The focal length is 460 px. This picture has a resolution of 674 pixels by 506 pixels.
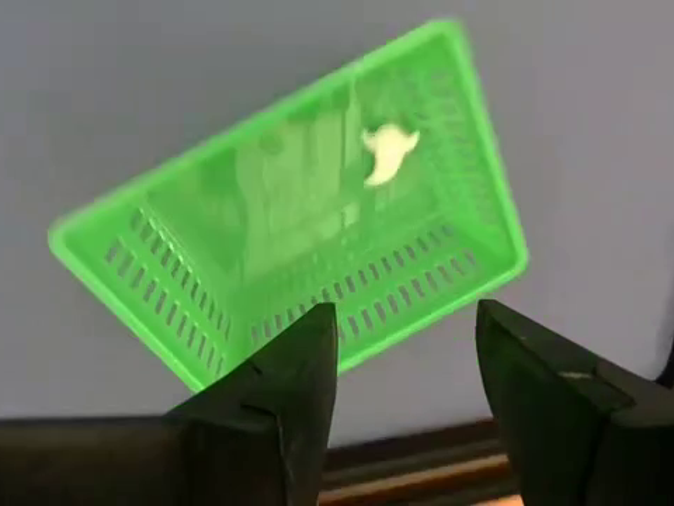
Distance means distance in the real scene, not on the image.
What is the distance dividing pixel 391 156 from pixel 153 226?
10.9 centimetres

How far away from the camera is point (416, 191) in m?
0.228

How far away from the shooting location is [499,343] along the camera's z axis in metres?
0.089

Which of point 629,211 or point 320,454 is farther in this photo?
point 629,211

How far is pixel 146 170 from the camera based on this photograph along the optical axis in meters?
0.200

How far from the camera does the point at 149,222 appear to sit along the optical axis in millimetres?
204

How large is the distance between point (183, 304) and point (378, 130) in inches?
4.53

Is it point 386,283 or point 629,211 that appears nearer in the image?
point 386,283

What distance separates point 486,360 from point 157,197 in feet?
0.529

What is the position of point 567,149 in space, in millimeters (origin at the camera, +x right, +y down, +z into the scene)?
(123, -55, 237)

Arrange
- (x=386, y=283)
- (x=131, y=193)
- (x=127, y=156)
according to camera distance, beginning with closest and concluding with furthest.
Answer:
(x=131, y=193) → (x=127, y=156) → (x=386, y=283)

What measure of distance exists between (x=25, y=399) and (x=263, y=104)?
192 mm

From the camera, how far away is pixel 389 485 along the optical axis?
306 mm

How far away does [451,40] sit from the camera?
0.146 metres

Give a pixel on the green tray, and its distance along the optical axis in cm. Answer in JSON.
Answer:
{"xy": [167, 260], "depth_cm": 20.5}

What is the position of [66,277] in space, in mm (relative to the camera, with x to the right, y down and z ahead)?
(-123, 11, 215)

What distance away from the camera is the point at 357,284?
230mm

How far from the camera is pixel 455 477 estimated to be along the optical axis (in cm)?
31.7
